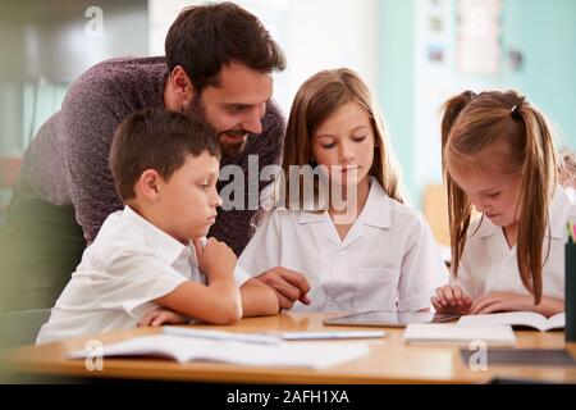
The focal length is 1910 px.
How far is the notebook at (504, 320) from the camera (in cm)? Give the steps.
Edges: (458, 320), (564, 322)
True span ≈ 15.6 cm
Apparent span = √((564 - 458)² + (322 - 320)²) = 106 px
Distance = focal length × true span / apparent span = 1910 × 15.6 / 106 = 281.1 cm
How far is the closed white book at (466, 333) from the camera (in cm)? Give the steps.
Edges: (403, 333), (514, 335)
True span ≈ 15.4 cm
Apparent span = √((514 - 403)² + (335 - 333)²) = 111 px
Distance = focal length × true span / apparent span = 1910 × 15.4 / 111 = 265.0 cm
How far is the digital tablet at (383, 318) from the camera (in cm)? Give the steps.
Edges: (326, 319), (458, 318)
True span ≈ 20.0 cm
Apparent span = √((458 - 326)² + (319 - 318)²) = 132 px
Distance = focal length × true span / apparent span = 1910 × 20.0 / 132 = 289.4 cm
